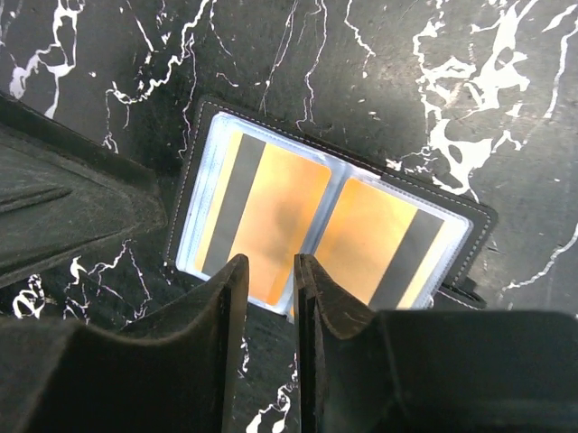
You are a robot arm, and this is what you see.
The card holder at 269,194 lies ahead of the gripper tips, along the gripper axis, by 1.7 in.
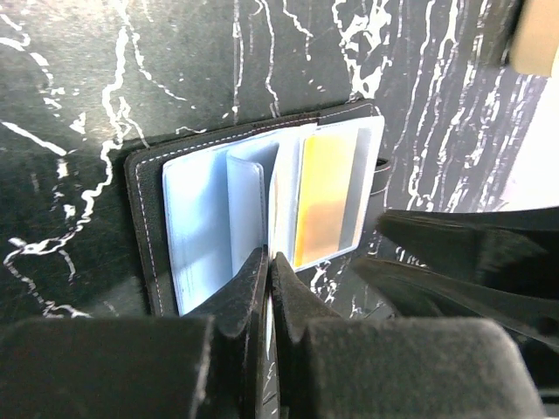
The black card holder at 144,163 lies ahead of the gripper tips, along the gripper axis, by 0.4 in.
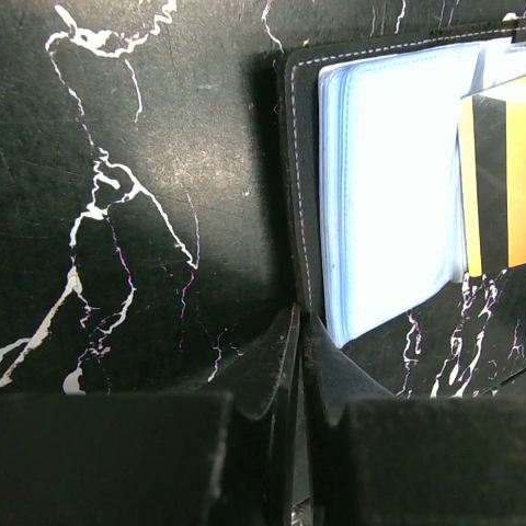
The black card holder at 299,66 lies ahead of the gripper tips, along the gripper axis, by 1.0 in.
